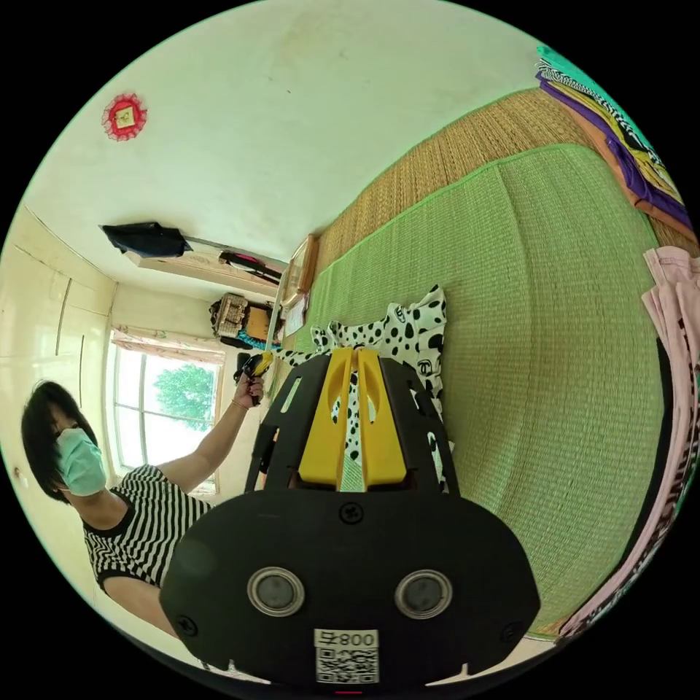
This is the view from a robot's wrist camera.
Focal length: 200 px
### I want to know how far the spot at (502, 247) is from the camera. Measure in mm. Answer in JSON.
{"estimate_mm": 233}

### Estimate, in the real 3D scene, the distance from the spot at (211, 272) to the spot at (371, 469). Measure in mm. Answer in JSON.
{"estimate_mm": 2383}

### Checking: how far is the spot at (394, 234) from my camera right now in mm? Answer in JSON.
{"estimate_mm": 456}

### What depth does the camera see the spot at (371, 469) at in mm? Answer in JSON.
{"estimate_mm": 62}

